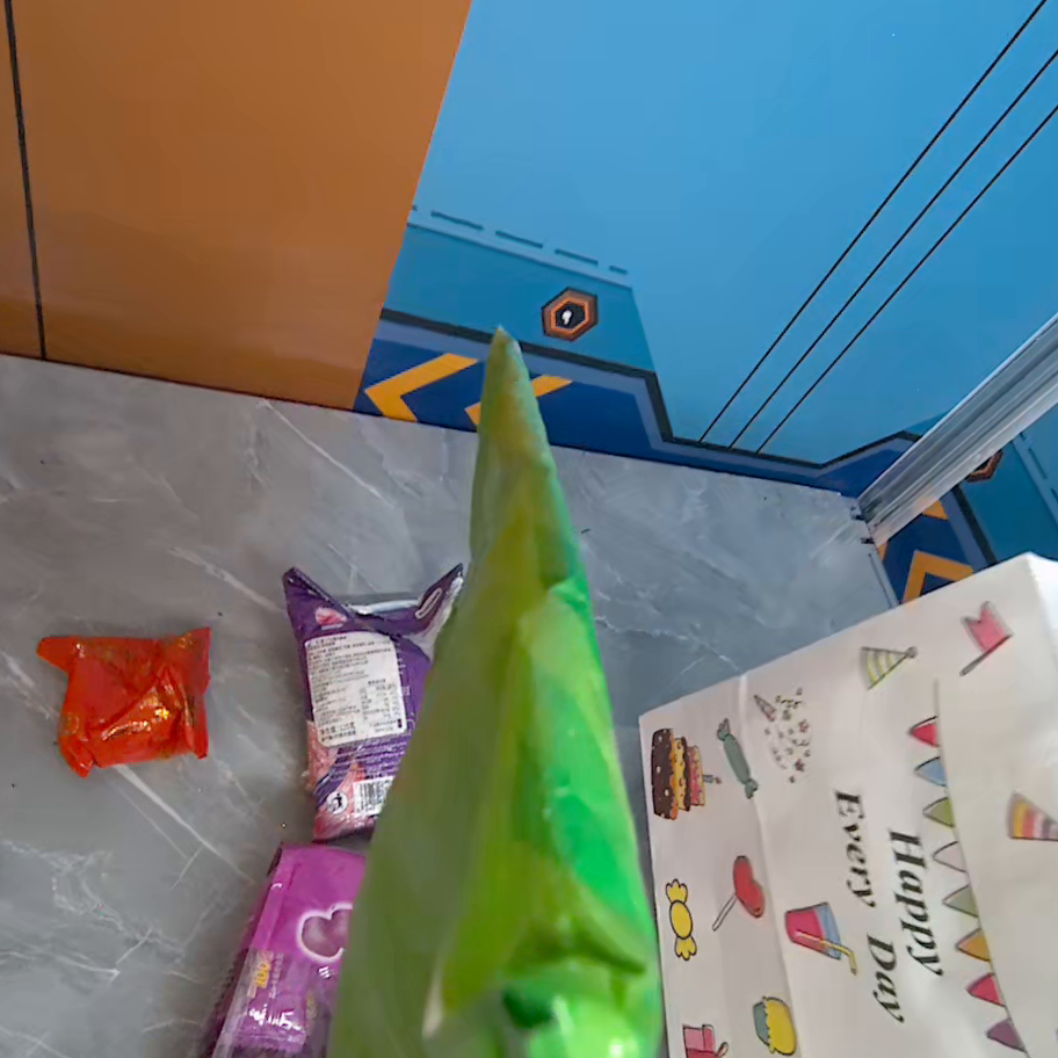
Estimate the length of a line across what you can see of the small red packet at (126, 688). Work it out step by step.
True span ≈ 6.6 cm
Edge pixels: (123, 638), (131, 762)
Span in the image = √((131 - 123)² + (762 - 638)²) = 124 px
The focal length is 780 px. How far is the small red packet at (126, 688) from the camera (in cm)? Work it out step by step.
Depth = focal length × true span / span in the image = 780 × 6.6 / 124 = 41.5 cm
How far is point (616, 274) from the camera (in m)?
0.570
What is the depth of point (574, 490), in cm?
66.5
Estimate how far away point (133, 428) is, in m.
0.507
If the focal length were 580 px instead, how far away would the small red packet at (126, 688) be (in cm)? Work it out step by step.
Depth = focal length × true span / span in the image = 580 × 6.6 / 124 = 30.9 cm
